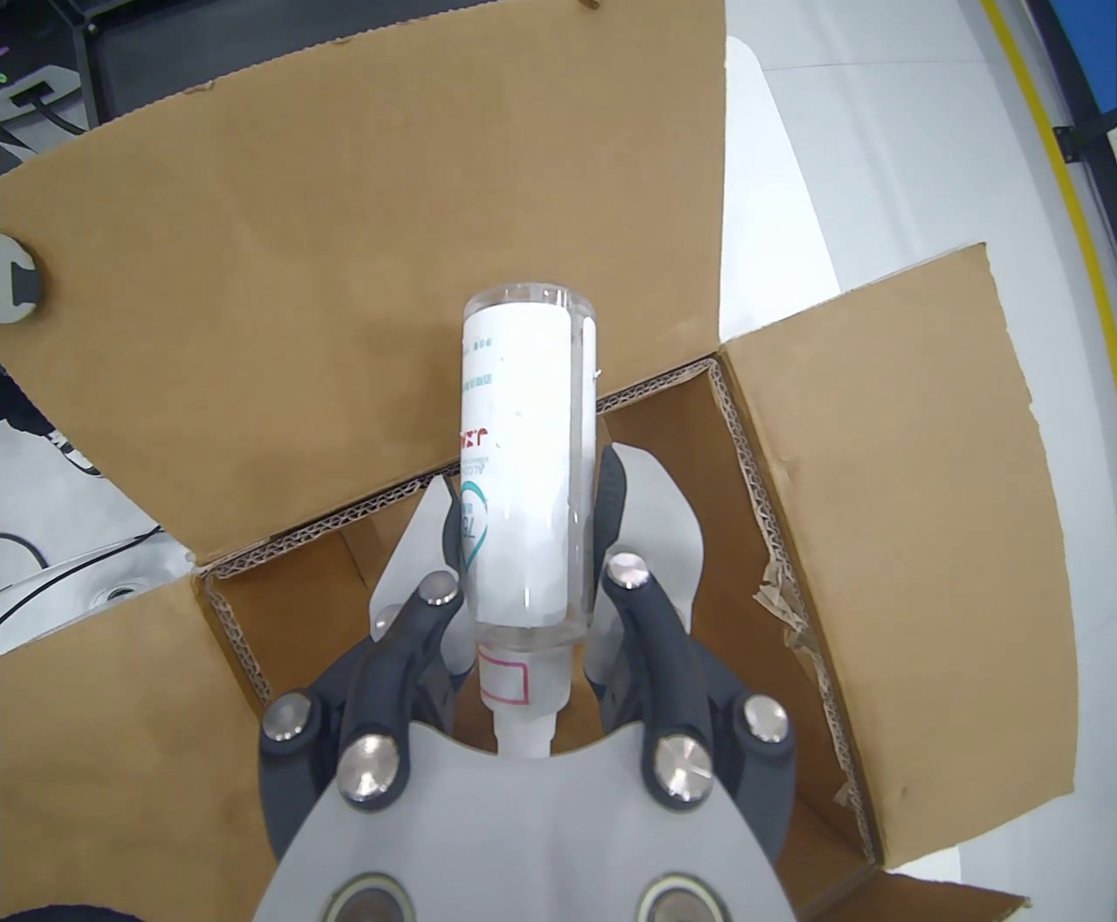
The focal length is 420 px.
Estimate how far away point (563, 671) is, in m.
0.113
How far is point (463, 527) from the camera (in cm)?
10.9
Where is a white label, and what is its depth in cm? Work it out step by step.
Pixel: (523, 410)
Opposite edges: (514, 626), (517, 304)
Apparent size = √((517 − 514)² + (626 − 304)²) = 322 px
Physical size ≈ 7.8 cm
Depth = focal length × physical size ÷ apparent size = 420 × 7.8 ÷ 322 = 10.2 cm
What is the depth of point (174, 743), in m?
0.143
